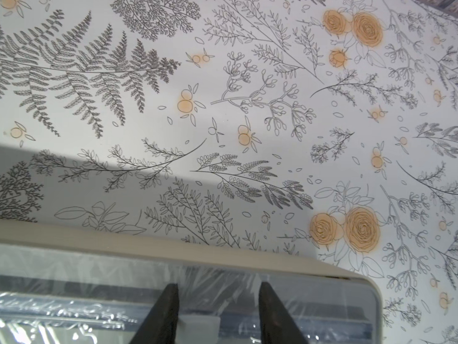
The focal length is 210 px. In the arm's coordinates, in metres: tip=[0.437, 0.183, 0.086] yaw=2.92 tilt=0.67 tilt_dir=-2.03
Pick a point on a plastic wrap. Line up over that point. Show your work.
Plastic wrap: pixel (6, 301)
Spot straight below the gripper: (213, 288)
Gap right in the picture ~ -0.093 m
Gap up in the picture ~ -0.002 m
Picture right, in the arm's axes = (cos(yaw), sin(yaw)) = (cos(2.92), sin(2.92)) = (-0.976, 0.220)
Picture up, in the arm's axes = (-sin(yaw), cos(yaw)) = (-0.220, -0.976)
Move = gap right * picture right + gap up * picture up = -0.093 * (-0.976, 0.220) + (-0.002) * (-0.220, -0.976) = (0.091, -0.019) m
New position = tip + move = (0.437, 0.183) + (0.091, -0.019) = (0.528, 0.164) m
Length of the move = sqrt(0.091**2 + (-0.019)**2) = 0.093 m
Lined up before moving (within 0.02 m)? 0.093 >= 0.02, so no
